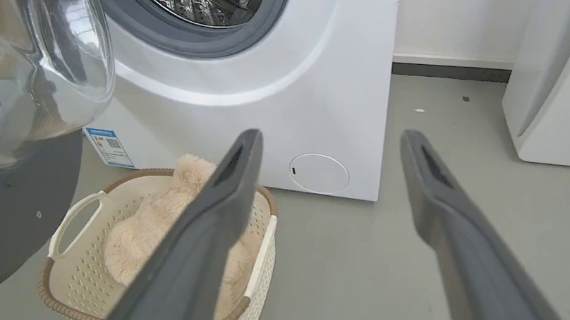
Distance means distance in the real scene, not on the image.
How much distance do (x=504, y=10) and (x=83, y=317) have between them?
102.0 cm

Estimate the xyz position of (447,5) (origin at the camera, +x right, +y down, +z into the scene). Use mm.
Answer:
(417, -398, 813)

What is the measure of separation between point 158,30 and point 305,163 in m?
0.330

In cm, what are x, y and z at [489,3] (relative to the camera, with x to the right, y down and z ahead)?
(51.2, -39.0, 77.7)

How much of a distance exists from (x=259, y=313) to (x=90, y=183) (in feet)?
1.725

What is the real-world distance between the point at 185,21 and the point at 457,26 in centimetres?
68.6

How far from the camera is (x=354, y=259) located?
62.4cm

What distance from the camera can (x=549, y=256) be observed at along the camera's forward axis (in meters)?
0.572

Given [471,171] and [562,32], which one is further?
[471,171]

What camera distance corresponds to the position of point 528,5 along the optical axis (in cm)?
75.1

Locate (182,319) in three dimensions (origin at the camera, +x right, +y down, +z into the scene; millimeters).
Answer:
(-18, 28, 66)

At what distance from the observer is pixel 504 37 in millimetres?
826

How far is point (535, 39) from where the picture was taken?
24.49 inches

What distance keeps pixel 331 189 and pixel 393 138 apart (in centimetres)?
24.6

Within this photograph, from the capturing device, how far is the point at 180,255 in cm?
7.4

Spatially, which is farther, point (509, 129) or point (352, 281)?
point (509, 129)

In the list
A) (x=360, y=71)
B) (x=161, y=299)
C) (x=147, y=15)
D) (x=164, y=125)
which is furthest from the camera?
(x=164, y=125)

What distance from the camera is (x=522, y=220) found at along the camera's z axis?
0.626 m

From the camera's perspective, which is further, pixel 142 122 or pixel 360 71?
pixel 142 122

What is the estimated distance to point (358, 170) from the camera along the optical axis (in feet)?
2.007

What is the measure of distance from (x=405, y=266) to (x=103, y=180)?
672 millimetres

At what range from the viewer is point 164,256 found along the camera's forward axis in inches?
2.90

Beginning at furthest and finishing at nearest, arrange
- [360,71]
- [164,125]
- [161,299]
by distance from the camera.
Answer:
[164,125]
[360,71]
[161,299]
